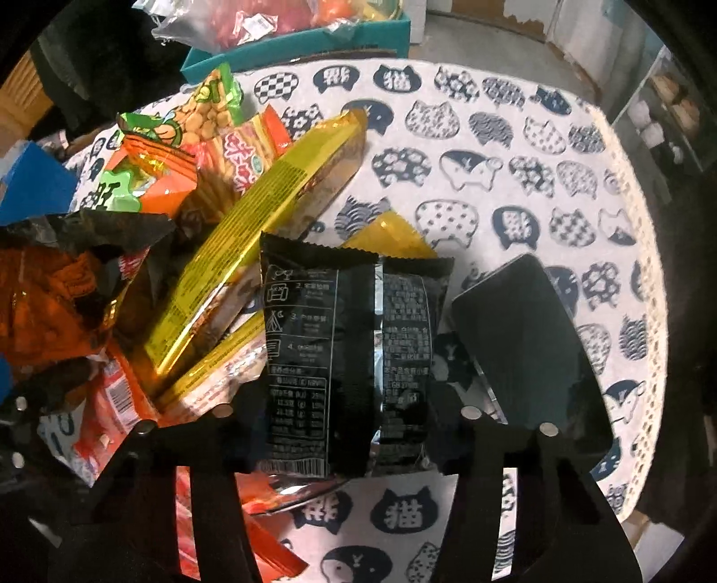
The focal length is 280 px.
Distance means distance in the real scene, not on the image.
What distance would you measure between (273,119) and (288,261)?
0.12m

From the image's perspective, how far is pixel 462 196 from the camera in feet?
0.55

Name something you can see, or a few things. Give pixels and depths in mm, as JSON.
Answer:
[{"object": "cat-print cloth", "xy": [515, 157], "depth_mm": 167}, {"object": "long yellow packet", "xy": [260, 224], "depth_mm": 132}, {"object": "dark phone", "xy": [529, 350], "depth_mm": 132}, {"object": "black packet", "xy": [350, 358], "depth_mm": 93}]

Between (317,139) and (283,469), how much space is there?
16.1 centimetres

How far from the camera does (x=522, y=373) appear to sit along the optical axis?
0.425 ft

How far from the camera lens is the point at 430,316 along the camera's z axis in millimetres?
101

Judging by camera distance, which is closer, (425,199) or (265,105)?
(425,199)

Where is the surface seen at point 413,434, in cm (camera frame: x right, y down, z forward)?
(2.3, 4.9, 8.4)

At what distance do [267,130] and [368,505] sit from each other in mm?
245

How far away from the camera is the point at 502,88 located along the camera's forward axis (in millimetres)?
165

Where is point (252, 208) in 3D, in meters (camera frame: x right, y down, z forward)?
(-0.050, -0.043, 0.135)

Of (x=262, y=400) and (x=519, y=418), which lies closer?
(x=262, y=400)

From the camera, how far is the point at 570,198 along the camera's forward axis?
152 millimetres

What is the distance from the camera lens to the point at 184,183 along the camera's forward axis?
0.379ft

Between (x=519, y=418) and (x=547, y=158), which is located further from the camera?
(x=547, y=158)

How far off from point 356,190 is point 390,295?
0.333 feet

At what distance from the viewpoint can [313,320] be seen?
10.0cm

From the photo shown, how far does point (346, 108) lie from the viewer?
0.595ft
